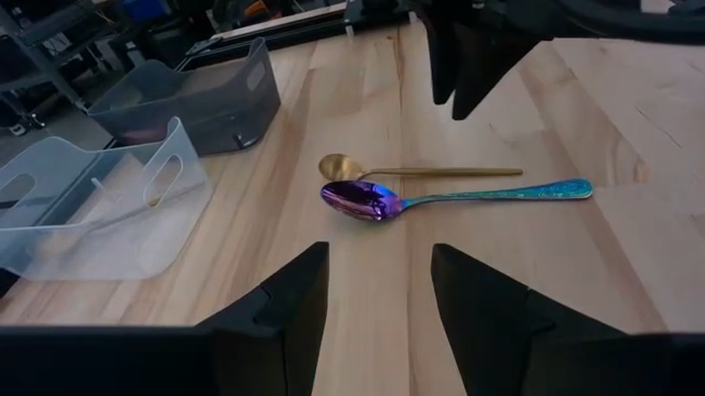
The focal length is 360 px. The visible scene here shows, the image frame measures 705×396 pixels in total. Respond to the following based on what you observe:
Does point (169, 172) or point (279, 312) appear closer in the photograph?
point (279, 312)

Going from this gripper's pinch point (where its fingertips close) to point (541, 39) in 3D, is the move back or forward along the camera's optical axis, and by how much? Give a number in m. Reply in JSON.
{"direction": "forward", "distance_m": 0.054}

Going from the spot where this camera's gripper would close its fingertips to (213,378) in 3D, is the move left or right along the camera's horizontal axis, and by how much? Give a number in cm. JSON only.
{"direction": "left", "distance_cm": 2.4}

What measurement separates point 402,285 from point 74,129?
144.08 inches

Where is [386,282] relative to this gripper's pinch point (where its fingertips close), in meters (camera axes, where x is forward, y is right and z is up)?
(0.144, 0.012, -0.038)

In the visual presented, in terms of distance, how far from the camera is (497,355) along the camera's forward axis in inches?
2.76

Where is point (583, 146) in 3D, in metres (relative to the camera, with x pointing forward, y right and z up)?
(0.299, 0.193, 0.046)

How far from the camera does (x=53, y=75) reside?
2.93m

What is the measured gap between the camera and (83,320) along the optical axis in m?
0.29

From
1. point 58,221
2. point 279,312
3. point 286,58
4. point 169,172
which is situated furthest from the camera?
point 286,58

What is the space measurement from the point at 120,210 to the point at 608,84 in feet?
1.50

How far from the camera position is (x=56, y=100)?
333.9 cm

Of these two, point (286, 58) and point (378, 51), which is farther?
point (286, 58)

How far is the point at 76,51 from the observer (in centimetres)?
316.8

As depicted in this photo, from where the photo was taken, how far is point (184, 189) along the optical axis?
33.2 centimetres

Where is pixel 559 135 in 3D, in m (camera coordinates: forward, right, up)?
(0.315, 0.181, 0.058)

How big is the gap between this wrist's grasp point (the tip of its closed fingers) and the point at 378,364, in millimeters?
131

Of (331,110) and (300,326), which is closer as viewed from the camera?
(300,326)

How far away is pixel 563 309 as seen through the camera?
6.6 cm

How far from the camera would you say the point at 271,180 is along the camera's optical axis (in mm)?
369

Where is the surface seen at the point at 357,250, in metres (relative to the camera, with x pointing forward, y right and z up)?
(0.279, 0.002, -0.038)

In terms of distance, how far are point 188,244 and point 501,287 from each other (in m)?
0.32

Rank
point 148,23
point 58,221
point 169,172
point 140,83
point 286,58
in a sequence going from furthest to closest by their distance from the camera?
point 148,23
point 286,58
point 140,83
point 58,221
point 169,172

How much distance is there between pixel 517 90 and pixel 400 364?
0.31 m

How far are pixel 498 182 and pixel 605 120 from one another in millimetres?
121

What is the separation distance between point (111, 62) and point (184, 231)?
4.42 meters

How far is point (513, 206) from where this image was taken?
273 mm
